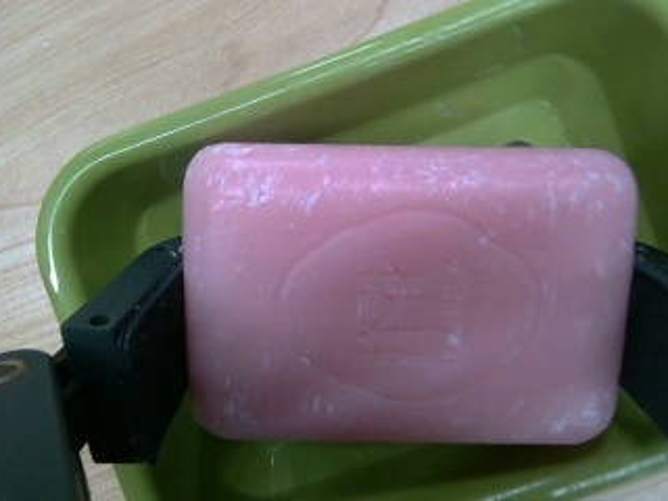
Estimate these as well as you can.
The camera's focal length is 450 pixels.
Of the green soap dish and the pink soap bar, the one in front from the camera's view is the pink soap bar.
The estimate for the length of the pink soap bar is 70 millimeters.
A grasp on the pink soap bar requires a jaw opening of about 47 millimeters.
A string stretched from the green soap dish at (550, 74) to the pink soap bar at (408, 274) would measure 60 millimeters.
